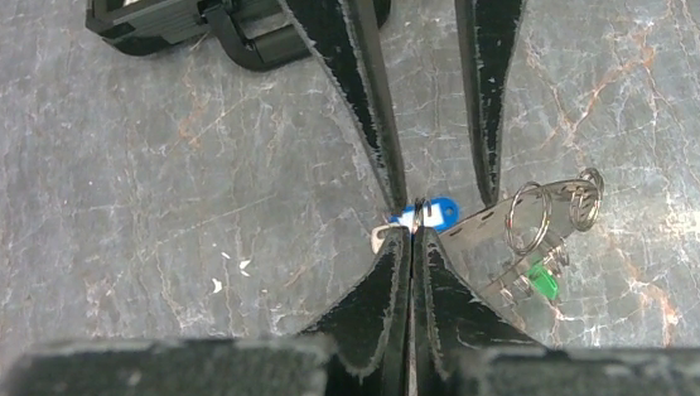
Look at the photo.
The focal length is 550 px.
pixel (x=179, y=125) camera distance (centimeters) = 47
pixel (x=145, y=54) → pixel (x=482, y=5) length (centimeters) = 42
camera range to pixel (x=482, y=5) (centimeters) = 12
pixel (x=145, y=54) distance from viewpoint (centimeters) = 48
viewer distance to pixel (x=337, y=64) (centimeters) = 13
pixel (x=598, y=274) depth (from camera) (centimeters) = 33
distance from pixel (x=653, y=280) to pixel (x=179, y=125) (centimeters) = 37
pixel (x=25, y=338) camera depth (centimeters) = 46
